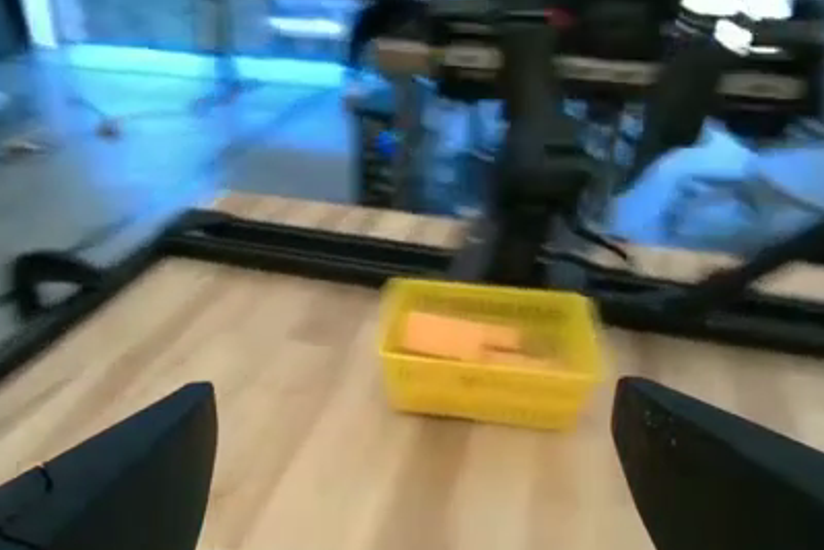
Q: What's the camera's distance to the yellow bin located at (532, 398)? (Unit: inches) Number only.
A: 17.9
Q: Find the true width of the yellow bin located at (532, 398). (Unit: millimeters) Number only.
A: 153
